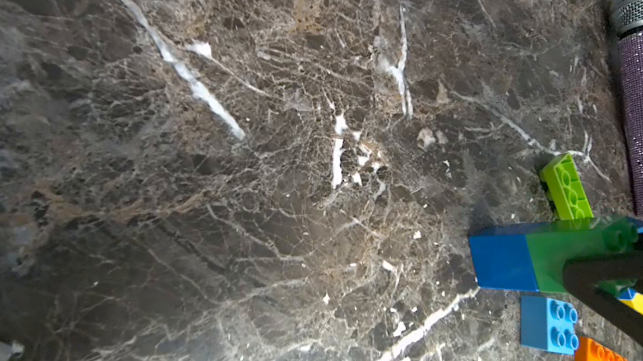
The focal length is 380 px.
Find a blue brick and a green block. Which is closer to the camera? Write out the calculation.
Blue brick: pixel (547, 325), depth ≈ 24.9 cm
Green block: pixel (569, 239), depth ≈ 20.2 cm
Comparison: 20.2 < 24.9
Answer: green block
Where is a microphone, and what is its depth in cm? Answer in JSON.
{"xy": [640, 3], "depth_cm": 39.9}
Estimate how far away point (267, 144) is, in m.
0.18
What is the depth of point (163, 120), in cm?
15.9
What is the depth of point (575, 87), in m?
0.37
